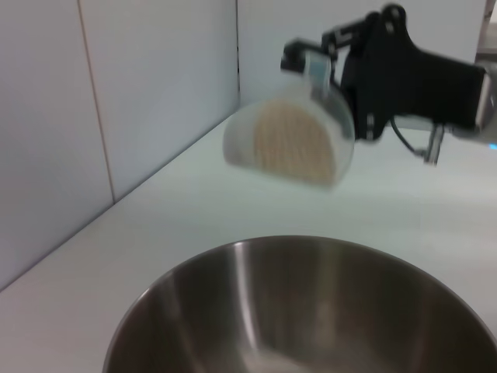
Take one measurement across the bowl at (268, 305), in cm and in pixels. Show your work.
True span ≈ 20.5 cm
Opposite edges: (133, 304), (466, 304)
Span in the image = 466 - 133 = 333 px
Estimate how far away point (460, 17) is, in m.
0.702
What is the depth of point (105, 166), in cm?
58.0
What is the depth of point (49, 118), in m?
0.486
